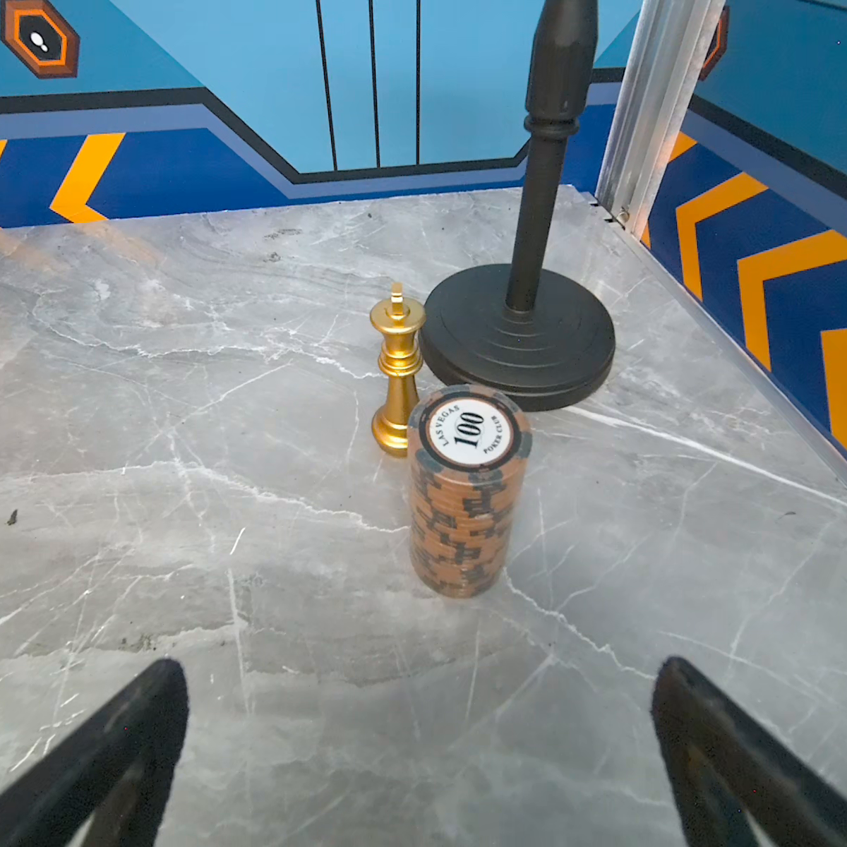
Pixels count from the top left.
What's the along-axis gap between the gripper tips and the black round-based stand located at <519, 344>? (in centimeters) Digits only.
19.0

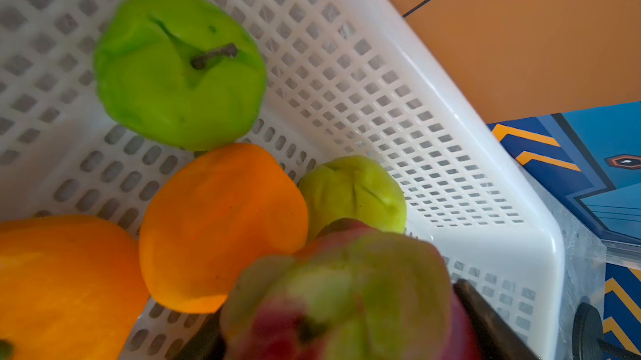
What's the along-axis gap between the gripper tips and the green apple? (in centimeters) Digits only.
4.5

